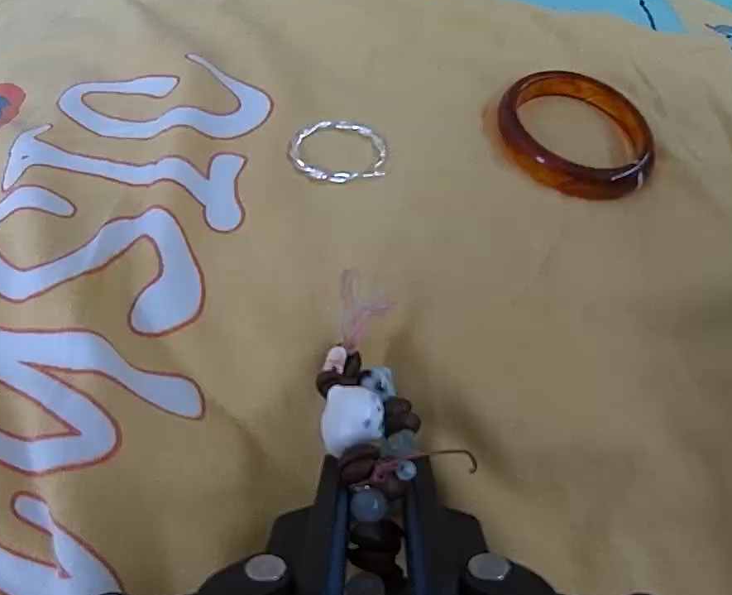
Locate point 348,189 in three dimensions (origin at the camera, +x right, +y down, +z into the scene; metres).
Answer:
(-0.006, -0.039, 0.184)

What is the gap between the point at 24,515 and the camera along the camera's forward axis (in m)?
0.10

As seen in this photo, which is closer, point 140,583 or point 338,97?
point 140,583

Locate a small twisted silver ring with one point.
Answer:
(340, 153)

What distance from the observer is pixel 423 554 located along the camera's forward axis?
0.260 feet

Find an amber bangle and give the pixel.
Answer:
(576, 136)

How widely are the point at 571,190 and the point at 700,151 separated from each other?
9.5cm

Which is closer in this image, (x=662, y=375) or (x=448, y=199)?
(x=662, y=375)

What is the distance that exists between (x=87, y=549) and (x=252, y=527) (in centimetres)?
4.1

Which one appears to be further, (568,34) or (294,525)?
(568,34)

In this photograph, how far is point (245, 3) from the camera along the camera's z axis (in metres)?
0.27

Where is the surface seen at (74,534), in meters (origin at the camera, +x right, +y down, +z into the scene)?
(-0.068, 0.053, 0.094)

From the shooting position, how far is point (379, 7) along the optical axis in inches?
10.55

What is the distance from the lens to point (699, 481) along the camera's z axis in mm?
118

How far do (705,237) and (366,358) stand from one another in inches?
5.95

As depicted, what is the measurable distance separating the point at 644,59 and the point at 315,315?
256mm

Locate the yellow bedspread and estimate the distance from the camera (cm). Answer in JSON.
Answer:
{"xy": [592, 310], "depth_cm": 15.4}

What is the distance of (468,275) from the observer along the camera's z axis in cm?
16.2

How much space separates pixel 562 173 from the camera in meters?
0.19

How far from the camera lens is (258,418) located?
12.6 centimetres
